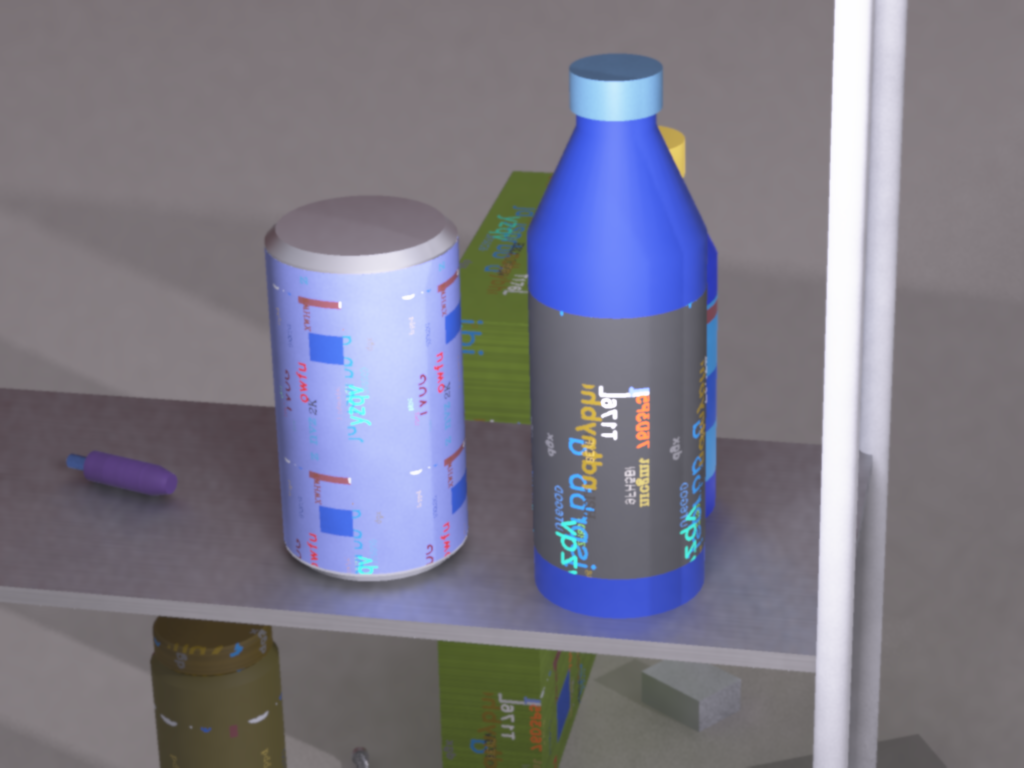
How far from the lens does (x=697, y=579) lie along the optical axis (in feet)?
2.890

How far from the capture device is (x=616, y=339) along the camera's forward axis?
0.826 m

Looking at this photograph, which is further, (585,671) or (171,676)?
(585,671)

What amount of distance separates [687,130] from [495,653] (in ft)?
3.604

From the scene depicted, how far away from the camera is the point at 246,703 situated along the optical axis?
121.2cm

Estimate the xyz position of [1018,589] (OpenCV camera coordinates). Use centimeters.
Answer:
(30.2, 12.2, 152.8)

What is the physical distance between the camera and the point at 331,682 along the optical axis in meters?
1.449

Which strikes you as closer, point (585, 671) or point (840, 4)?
point (840, 4)

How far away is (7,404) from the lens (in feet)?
3.412

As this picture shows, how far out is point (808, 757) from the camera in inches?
53.50

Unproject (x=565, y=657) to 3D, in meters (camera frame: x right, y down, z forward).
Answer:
(0.028, 0.145, 1.362)

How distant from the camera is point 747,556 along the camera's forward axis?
0.907m

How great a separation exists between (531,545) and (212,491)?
0.129m

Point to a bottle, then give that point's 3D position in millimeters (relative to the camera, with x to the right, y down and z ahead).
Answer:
[618,357], at (34, -9, 829)

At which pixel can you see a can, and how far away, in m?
(368, 385), 0.862 m

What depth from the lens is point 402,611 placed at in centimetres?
87.7

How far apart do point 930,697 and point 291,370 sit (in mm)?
653

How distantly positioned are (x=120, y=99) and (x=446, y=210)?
45.1 centimetres

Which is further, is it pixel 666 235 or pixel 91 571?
pixel 91 571
